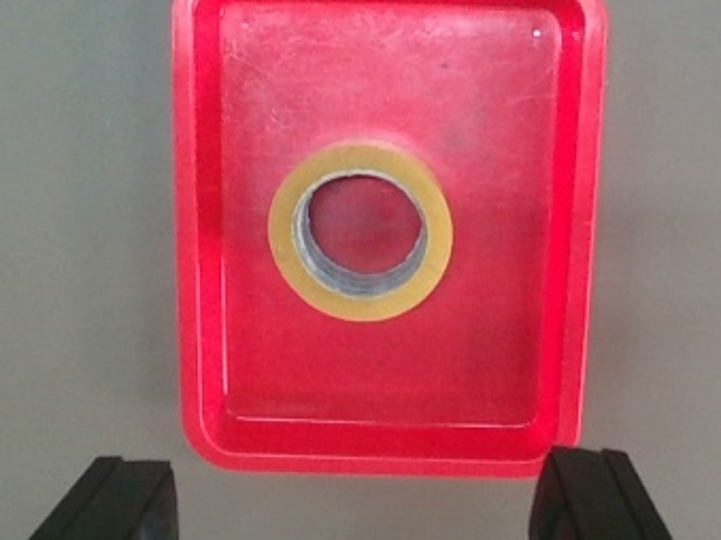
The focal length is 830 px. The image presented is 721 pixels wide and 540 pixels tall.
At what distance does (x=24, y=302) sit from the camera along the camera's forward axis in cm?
58.6

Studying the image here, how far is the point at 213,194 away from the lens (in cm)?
54.7

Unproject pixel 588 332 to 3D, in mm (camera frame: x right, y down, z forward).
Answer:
(157, 43, 561)

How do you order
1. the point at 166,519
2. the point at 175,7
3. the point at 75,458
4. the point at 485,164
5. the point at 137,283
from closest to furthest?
1. the point at 166,519
2. the point at 175,7
3. the point at 485,164
4. the point at 137,283
5. the point at 75,458

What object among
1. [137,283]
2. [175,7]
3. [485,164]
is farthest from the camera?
[137,283]

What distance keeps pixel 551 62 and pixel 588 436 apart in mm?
262

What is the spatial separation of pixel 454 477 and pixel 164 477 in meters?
0.436

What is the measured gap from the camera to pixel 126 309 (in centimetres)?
58.1

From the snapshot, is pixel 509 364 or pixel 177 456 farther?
pixel 177 456

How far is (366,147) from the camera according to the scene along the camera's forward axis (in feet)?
1.610

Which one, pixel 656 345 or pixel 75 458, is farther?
pixel 75 458

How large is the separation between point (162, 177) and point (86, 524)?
43.4 cm

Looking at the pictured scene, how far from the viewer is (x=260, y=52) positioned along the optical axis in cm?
52.8

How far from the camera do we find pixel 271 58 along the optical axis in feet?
1.735

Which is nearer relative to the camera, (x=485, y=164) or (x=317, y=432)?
(x=485, y=164)

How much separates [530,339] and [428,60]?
0.660 feet

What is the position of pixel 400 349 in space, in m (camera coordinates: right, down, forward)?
(0.029, 0.054, 0.574)

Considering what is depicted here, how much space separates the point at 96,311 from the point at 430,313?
0.756ft

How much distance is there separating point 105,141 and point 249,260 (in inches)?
4.87

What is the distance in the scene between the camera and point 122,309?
0.582 meters

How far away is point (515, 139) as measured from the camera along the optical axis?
20.91 inches

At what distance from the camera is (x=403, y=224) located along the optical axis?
1.809ft

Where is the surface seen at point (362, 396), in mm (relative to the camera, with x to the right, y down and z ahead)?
(2, 88, 586)
